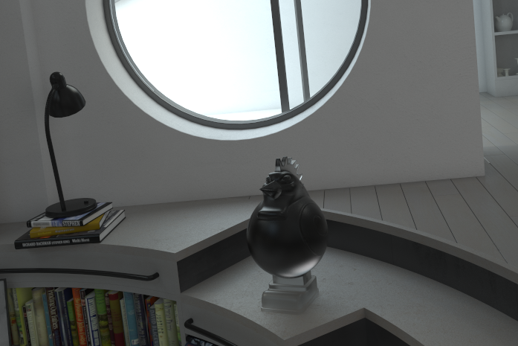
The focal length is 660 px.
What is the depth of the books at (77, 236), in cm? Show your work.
Edge pixels: (14, 247), (125, 218)
True size ≈ 54.2 cm
Size in the image = √((125 - 14)² + (247 - 218)²) = 115 px
Depth = focal length · true size / size in the image = 660 · 54.2 / 115 = 311.1 cm
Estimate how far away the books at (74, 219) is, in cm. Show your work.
Edge pixels: (26, 224), (111, 208)
True size ≈ 40.9 cm
Size in the image = √((111 - 26)² + (224 - 208)²) = 86 px
Depth = focal length · true size / size in the image = 660 · 40.9 / 86 = 313.9 cm
